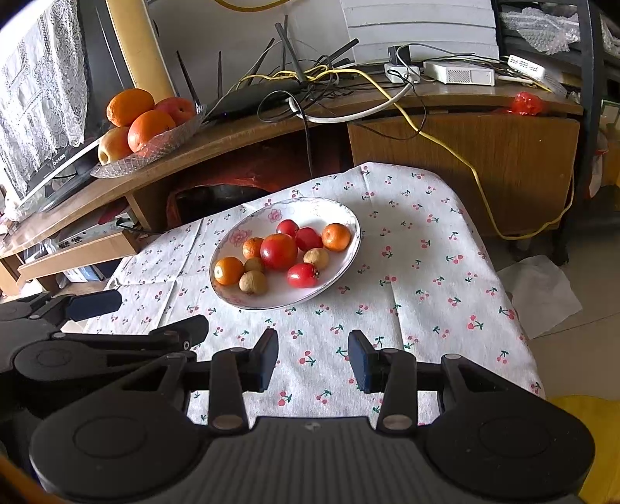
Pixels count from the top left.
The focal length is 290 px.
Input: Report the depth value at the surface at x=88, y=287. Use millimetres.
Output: 716 millimetres.
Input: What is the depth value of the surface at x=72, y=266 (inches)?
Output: 21.0 inches.
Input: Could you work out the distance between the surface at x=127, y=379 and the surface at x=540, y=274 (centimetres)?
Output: 74.4 centimetres.
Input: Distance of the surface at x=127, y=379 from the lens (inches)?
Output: 2.6 inches.
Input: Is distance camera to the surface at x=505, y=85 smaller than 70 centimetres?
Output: Yes.
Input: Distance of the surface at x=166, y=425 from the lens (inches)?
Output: 2.0 inches.
